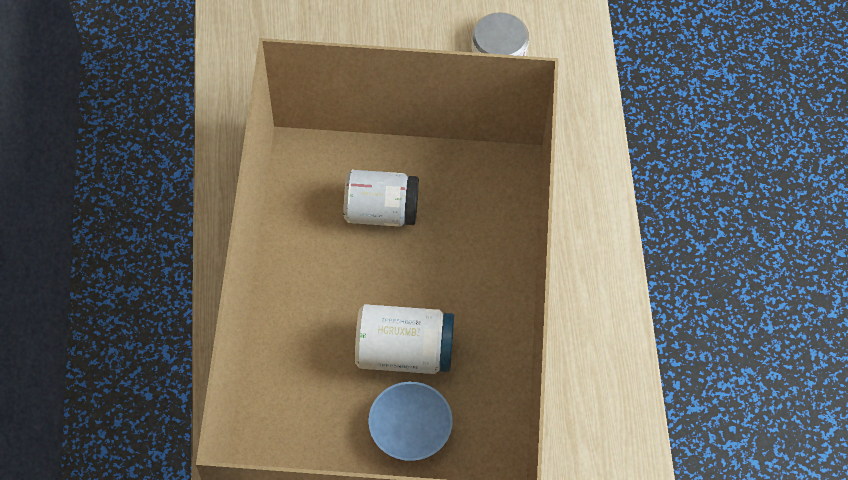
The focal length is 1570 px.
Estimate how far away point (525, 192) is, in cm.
224.5
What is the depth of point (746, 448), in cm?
290.6
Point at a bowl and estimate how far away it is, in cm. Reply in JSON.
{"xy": [410, 421], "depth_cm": 207.8}
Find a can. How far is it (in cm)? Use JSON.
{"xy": [500, 35], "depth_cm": 233.1}
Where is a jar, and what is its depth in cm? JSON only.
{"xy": [404, 339], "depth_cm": 204.8}
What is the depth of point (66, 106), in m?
3.10
